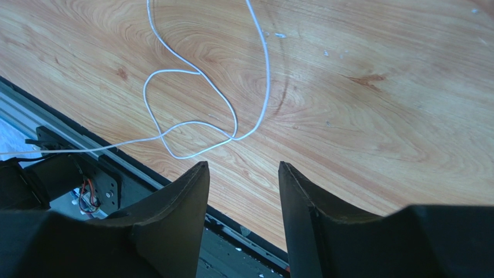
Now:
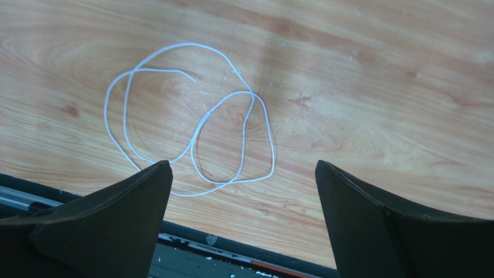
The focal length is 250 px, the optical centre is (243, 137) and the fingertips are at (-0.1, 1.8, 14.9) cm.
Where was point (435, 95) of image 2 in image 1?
out of view
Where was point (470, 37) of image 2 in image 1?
out of view
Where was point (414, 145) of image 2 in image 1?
out of view
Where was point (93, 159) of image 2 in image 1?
[139, 124]
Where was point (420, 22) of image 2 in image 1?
out of view
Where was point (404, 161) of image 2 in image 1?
out of view
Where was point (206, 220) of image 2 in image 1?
[237, 210]
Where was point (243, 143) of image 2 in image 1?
[283, 130]
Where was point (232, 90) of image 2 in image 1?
[274, 59]
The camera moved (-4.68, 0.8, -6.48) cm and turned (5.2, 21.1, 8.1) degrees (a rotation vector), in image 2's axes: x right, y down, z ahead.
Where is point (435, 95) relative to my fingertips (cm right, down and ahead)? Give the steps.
Same point in image 1: out of view, so can't triangulate
Depth ≈ 25.3 cm
Right of the camera ≈ 19.6 cm
Down from the camera ≈ -4.2 cm
From the fingertips = (right, down, depth) - fingertips = (19.6, -4.2, 25.3) - (-0.1, 1.8, 14.9) = (19.7, -6.0, 10.4) cm
Would the fingertips close on that exact spot? no
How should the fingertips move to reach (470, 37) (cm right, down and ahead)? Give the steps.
Same point in image 1: out of view, so can't triangulate
Depth ≈ 23.3 cm
Right of the camera ≈ 21.3 cm
Down from the camera ≈ -9.4 cm
From the fingertips = (right, down, depth) - fingertips = (21.3, -9.4, 23.3) - (-0.1, 1.8, 14.9) = (21.4, -11.2, 8.4) cm
Would the fingertips close on that exact spot? no
